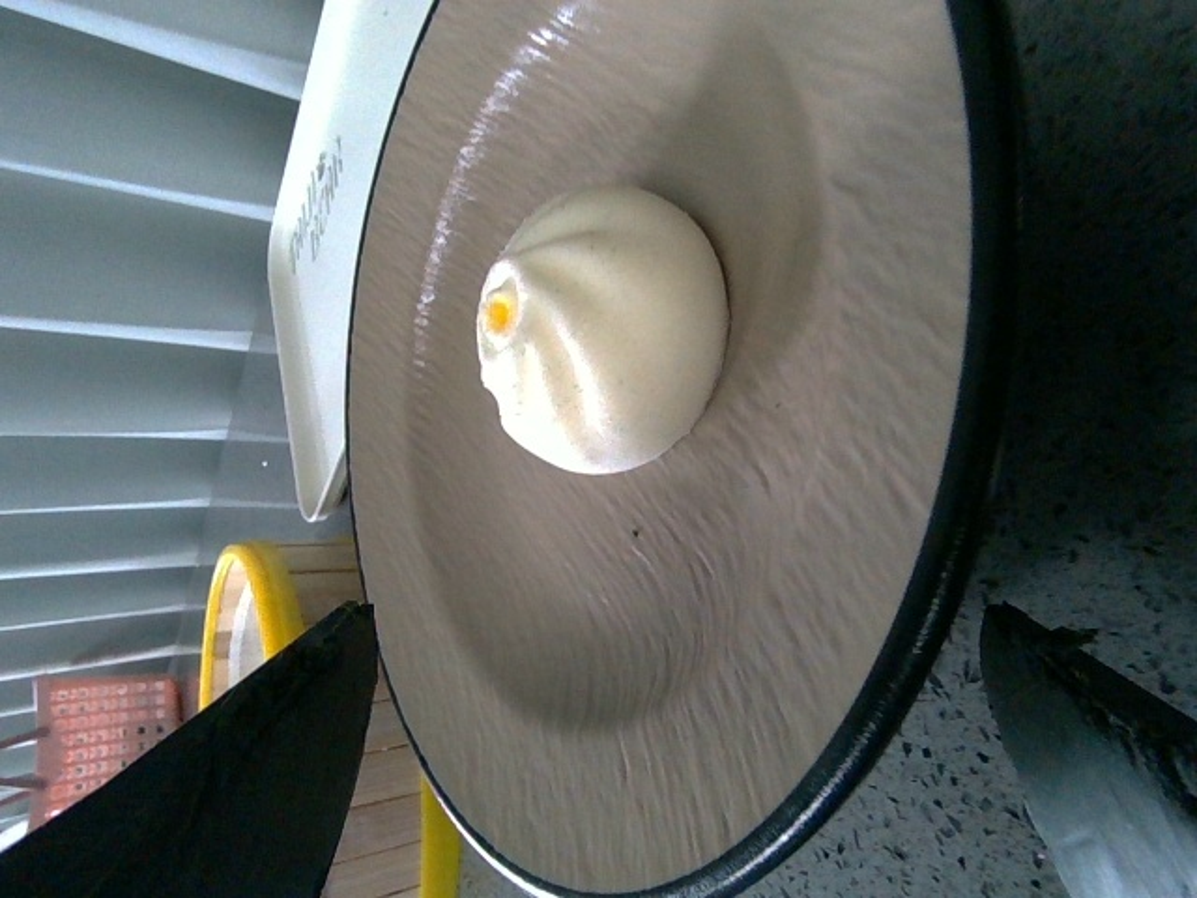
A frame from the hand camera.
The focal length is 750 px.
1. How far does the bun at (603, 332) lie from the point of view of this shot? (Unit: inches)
It's roughly 5.2 in from the lens.
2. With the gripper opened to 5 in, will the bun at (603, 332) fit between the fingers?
Yes
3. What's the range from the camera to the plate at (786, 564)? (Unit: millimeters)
It's 110 mm away.
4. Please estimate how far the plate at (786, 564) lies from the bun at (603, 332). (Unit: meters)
It comes to 0.051 m.
